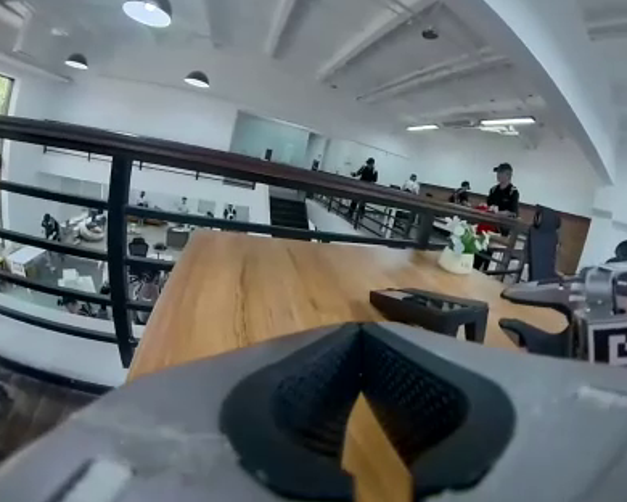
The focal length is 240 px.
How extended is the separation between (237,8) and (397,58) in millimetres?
3029

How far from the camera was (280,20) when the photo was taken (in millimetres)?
3045

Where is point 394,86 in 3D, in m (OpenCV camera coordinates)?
(1.632, -3.403, 4.104)

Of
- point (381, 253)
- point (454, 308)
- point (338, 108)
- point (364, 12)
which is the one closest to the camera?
point (454, 308)

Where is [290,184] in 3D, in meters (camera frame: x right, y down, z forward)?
(-0.086, -0.232, 0.839)

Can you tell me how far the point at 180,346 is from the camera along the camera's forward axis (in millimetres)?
303

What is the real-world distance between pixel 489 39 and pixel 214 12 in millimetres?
4600

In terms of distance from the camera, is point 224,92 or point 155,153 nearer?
point 155,153

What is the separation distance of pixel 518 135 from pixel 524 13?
3981 millimetres

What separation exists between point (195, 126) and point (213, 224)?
497.3 cm

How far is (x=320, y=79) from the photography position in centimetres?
474.4

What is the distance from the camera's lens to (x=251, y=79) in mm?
4514

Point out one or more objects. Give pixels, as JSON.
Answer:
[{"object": "phone", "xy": [434, 304]}]

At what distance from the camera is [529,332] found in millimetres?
223

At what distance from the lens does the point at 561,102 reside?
3.790ft

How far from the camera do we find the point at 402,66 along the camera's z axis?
138.09 inches

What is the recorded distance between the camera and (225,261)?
566mm

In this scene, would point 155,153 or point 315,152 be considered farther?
point 315,152
